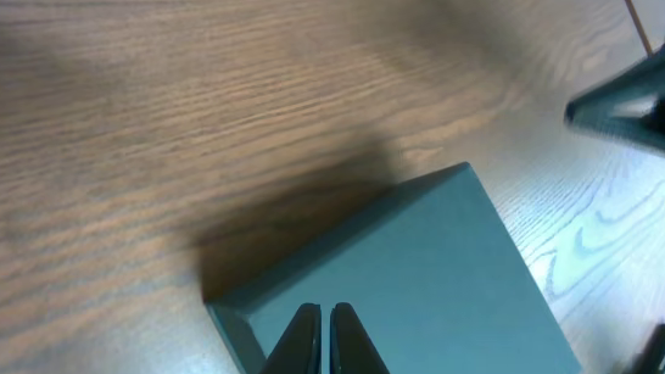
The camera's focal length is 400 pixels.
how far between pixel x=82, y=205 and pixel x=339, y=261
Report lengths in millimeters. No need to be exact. Around 162 millimetres, point to point.
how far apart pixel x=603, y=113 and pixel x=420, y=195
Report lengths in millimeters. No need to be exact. I get 119 millimetres.
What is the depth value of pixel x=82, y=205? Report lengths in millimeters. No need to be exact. 239 millimetres.
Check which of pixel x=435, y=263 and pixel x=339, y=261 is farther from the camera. Pixel x=435, y=263 is further away.
